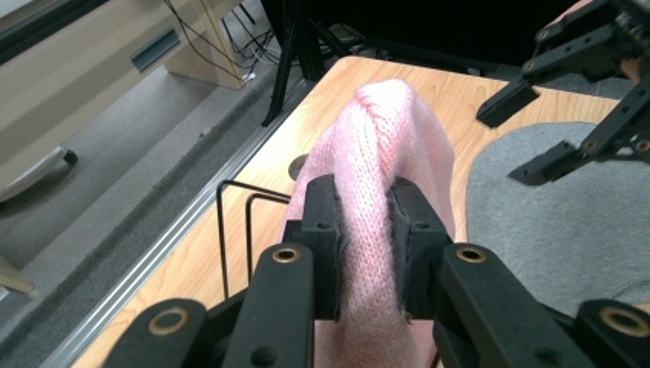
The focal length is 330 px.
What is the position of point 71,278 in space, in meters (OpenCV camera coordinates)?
(-0.875, 0.329, 1.138)

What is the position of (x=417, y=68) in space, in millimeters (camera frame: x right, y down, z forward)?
(148, -183, 524)

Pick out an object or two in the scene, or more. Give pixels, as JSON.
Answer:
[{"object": "rack", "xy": [221, 232]}]

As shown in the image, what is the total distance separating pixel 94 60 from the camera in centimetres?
108.4

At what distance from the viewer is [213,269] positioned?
375 mm

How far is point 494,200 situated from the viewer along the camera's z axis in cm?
35.7

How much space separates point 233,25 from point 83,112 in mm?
1205

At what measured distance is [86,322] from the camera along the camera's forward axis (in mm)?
1022

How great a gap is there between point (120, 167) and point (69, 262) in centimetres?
43.9

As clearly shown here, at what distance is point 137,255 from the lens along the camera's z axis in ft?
3.753

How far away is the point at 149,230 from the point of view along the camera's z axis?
119.7 centimetres

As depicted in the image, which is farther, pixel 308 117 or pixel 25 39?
pixel 25 39

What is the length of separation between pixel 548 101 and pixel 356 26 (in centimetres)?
124.5

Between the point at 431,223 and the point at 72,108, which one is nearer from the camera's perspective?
the point at 431,223

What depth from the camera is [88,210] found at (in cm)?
131.8

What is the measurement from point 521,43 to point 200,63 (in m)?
1.393

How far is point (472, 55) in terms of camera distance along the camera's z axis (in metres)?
1.316

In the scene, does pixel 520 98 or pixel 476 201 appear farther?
pixel 476 201
